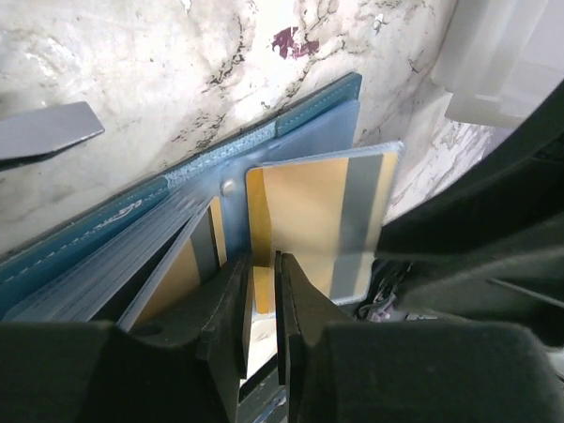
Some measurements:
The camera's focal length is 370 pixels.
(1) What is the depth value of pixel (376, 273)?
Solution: 409 millimetres
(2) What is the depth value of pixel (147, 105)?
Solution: 89 millimetres
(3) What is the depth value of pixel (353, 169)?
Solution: 132 millimetres
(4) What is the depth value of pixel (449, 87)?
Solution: 225 millimetres
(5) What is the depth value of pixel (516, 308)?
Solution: 155 millimetres
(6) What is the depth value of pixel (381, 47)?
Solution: 168 millimetres
